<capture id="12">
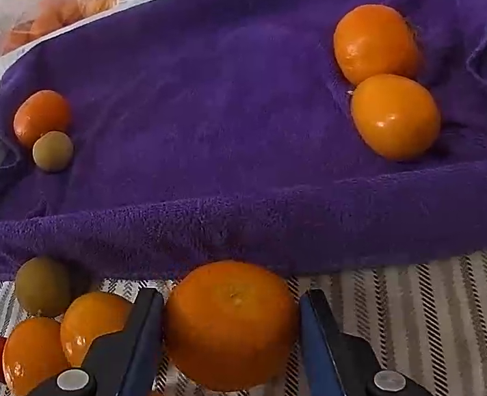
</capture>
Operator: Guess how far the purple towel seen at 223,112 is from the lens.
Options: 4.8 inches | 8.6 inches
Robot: 8.6 inches
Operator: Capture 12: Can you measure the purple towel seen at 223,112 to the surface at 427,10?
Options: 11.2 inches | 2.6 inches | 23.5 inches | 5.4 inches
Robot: 5.4 inches
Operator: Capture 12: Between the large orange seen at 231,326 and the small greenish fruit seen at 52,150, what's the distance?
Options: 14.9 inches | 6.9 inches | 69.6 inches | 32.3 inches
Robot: 6.9 inches
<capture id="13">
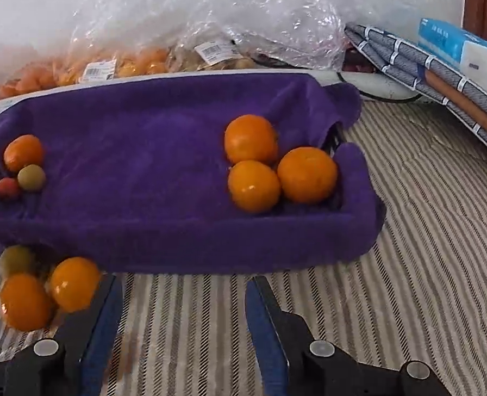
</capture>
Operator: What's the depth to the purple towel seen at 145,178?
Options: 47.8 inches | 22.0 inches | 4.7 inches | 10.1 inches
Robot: 10.1 inches
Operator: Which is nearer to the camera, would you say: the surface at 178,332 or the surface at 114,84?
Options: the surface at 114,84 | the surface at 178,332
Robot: the surface at 178,332
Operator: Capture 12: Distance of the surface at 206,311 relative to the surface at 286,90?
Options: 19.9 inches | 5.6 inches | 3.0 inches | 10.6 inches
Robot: 5.6 inches
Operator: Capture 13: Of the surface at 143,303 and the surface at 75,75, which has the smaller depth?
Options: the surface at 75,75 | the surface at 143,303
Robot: the surface at 143,303
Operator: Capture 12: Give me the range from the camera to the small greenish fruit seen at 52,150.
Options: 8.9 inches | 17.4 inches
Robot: 8.9 inches
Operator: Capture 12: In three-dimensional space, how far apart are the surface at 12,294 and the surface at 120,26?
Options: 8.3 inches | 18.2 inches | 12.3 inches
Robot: 8.3 inches
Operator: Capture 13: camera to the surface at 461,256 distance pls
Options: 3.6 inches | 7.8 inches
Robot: 7.8 inches
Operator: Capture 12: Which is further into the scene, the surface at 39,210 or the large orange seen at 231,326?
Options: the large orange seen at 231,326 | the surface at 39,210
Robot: the surface at 39,210
